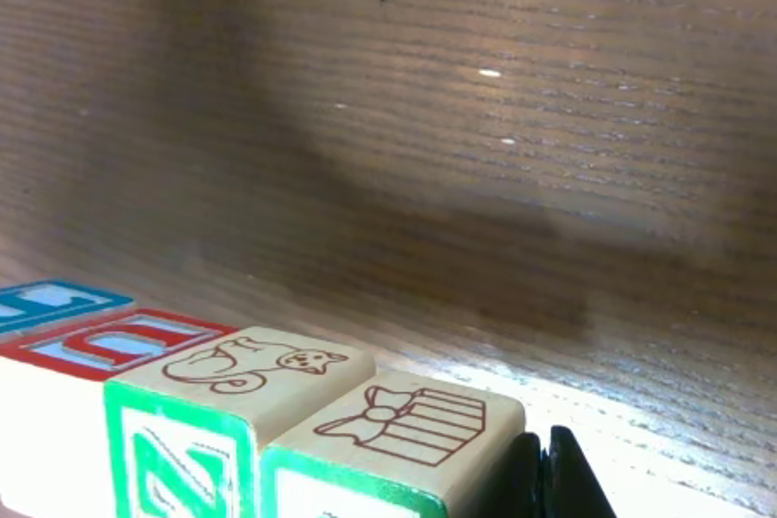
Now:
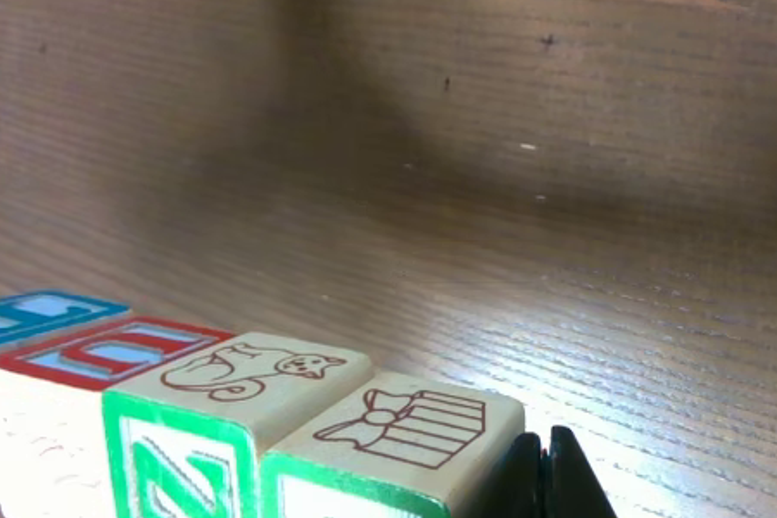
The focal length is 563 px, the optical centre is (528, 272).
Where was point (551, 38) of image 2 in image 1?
out of view
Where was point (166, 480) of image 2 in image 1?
moved
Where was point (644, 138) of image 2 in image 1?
[645, 54]
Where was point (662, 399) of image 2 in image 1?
[670, 407]
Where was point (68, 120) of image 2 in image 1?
out of view
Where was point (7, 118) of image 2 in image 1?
out of view
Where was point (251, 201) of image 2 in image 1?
[157, 158]
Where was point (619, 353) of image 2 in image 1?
[613, 345]
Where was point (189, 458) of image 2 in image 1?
moved
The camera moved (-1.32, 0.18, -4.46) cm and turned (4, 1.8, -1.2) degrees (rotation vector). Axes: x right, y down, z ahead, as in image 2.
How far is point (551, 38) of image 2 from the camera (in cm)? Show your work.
In image 1: out of view, so can't triangulate
Depth by eye ≈ 18.4 cm
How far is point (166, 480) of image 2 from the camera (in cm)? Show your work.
In image 1: it moved, so can't triangulate
Depth by eye ≈ 8.5 cm
